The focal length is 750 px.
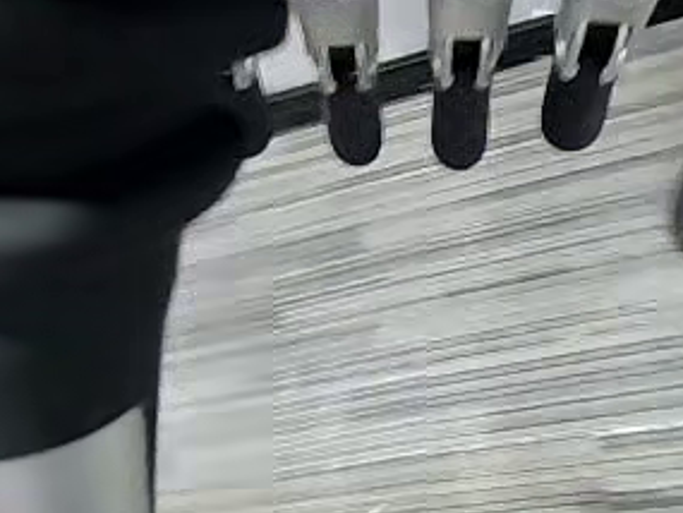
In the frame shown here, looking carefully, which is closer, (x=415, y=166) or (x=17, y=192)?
(x=17, y=192)

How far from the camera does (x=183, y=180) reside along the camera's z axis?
65 mm

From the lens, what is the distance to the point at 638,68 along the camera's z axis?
66.8cm

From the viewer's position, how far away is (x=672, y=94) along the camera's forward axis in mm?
645

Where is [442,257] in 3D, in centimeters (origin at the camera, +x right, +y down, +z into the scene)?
(9.2, 0.2, 69.5)

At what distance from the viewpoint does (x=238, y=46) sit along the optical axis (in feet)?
0.217

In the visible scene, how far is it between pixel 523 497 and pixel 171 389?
1.285 feet

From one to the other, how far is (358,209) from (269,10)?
0.692 m

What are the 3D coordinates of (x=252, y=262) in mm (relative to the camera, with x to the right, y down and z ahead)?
(-94, 8, 801)

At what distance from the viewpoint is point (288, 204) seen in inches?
31.63

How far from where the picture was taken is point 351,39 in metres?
0.157

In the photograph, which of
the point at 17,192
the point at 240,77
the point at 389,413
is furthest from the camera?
the point at 389,413

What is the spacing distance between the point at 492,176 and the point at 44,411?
66.3 centimetres

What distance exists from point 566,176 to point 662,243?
10.6 centimetres

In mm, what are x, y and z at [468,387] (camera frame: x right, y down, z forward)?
(109, 113, 637)

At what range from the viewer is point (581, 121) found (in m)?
0.175

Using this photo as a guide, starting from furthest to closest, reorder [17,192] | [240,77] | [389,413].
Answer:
[389,413]
[240,77]
[17,192]

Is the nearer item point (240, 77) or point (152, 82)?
point (152, 82)

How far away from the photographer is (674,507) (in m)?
0.530

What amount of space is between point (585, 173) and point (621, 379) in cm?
18.7

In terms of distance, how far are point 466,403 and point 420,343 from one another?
0.237 feet

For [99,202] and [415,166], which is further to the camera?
[415,166]

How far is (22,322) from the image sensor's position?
5.9 centimetres
